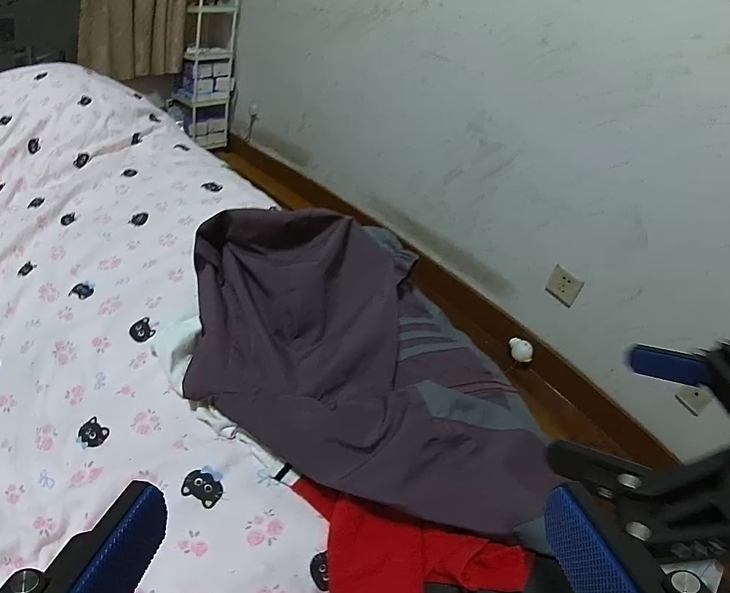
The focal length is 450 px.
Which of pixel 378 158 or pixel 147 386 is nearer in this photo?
pixel 147 386

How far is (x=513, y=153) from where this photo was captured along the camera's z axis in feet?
3.545

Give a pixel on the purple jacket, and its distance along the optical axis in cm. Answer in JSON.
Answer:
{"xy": [319, 369], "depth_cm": 34.2}

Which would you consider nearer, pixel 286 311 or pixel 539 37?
pixel 286 311

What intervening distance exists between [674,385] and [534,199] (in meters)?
0.590

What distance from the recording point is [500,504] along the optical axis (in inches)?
11.16

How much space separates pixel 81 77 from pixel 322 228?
2.486 feet

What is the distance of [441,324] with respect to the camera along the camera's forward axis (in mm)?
476

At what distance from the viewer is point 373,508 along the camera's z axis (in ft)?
0.993

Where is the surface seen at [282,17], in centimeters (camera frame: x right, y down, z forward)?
(-31.0, -111.9, 150.3)

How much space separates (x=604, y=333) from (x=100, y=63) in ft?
7.123

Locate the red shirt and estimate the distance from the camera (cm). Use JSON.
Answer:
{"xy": [408, 556], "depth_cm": 28.1}

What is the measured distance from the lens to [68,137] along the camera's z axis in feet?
2.149

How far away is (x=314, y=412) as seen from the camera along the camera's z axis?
0.312 metres

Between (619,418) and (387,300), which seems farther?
(619,418)

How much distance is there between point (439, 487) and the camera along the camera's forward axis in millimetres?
291

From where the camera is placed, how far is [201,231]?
15.82 inches

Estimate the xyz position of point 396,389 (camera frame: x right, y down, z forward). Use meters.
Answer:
(0.026, 0.075, 0.357)

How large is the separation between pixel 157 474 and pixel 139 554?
248mm
